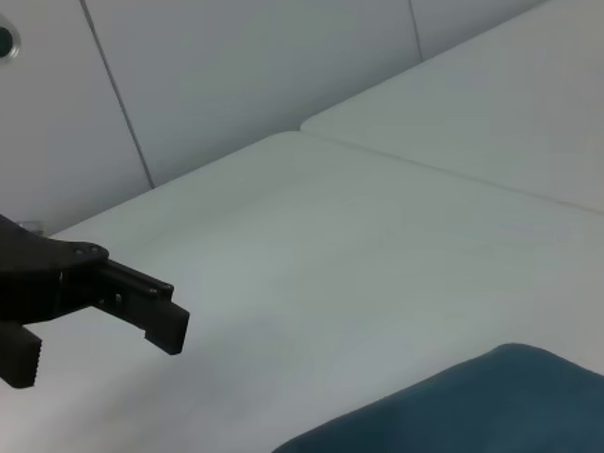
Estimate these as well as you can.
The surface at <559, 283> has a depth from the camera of 21.1 inches.
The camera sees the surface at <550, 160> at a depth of 27.4 inches.
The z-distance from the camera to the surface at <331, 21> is 39.5 inches.
